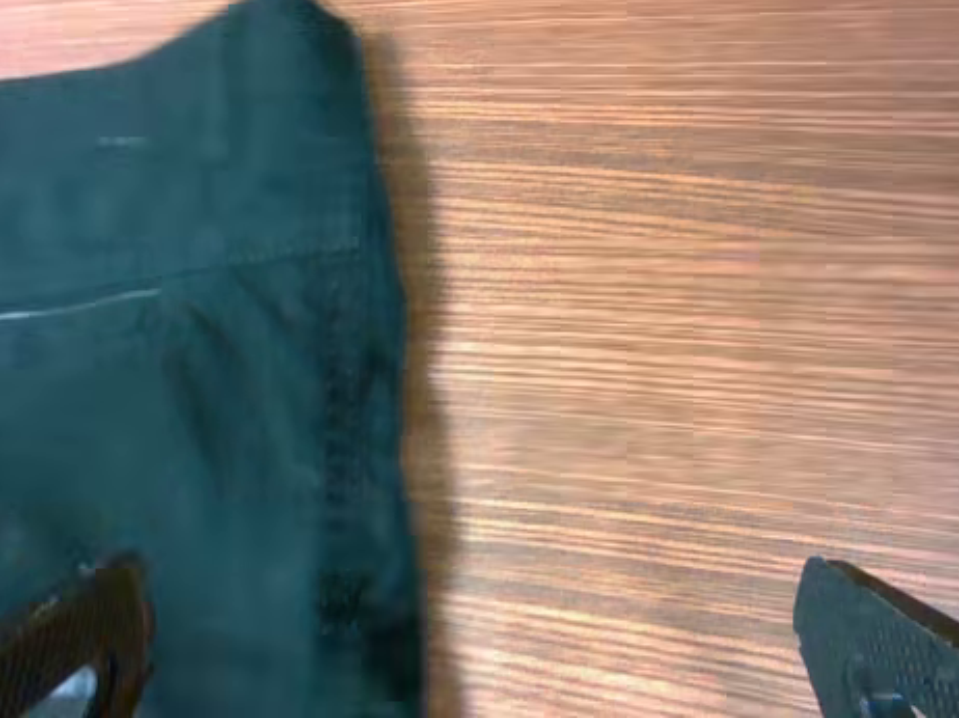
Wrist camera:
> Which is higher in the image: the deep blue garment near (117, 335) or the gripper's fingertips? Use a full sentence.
In the image, the deep blue garment near (117, 335) appears higher than the gripper's fingertips.
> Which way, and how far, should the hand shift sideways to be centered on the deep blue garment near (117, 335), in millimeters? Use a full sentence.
To line the gripper up with the deep blue garment near (117, 335), it needs to move 122 mm left.
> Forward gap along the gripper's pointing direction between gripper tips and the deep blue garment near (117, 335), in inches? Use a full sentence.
Along the tool axis, the deep blue garment near (117, 335) sits beyond the tool tip by 5.0 in.
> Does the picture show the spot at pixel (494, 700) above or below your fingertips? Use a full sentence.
The spot at pixel (494, 700) appears below the fingertips in the picture.
